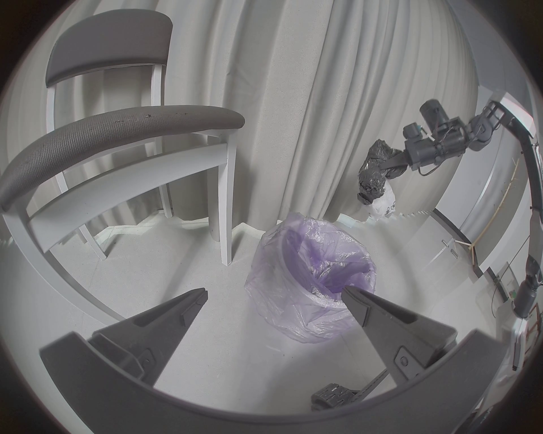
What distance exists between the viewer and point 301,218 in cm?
36.0

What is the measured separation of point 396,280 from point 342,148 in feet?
2.209

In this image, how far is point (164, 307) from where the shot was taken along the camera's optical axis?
5.7cm

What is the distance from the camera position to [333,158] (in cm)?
46.6

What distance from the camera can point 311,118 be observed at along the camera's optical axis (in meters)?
0.435

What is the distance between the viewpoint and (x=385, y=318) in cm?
4.5

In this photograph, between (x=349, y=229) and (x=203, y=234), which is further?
(x=349, y=229)

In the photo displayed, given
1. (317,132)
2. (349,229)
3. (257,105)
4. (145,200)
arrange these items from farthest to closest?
1. (349,229)
2. (145,200)
3. (317,132)
4. (257,105)

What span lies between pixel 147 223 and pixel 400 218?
192.9cm

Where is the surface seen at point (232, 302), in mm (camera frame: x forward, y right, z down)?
(387, -112, 251)

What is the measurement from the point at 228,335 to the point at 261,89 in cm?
68.8

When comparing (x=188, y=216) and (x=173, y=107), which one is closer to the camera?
(x=173, y=107)

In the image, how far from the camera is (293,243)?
1.060 ft

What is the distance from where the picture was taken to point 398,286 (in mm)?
513

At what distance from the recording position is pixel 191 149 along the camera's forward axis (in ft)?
0.602

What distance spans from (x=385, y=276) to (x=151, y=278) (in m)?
0.958

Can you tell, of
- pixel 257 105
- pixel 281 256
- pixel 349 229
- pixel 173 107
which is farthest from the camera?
pixel 349 229

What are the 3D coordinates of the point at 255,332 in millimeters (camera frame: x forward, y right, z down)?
(330, -41, 313)

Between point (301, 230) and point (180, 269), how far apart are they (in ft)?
1.335

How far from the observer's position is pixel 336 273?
1.136ft

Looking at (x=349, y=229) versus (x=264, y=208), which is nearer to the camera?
(x=264, y=208)

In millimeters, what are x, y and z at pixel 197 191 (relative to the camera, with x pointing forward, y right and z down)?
(518, -278, -96)

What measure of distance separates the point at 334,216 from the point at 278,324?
653mm
